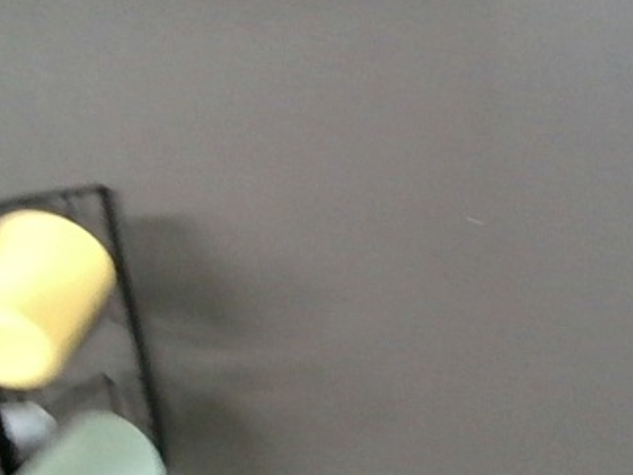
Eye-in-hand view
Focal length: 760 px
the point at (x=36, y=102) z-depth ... 55 centimeters
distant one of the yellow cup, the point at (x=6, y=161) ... the point at (x=6, y=161)
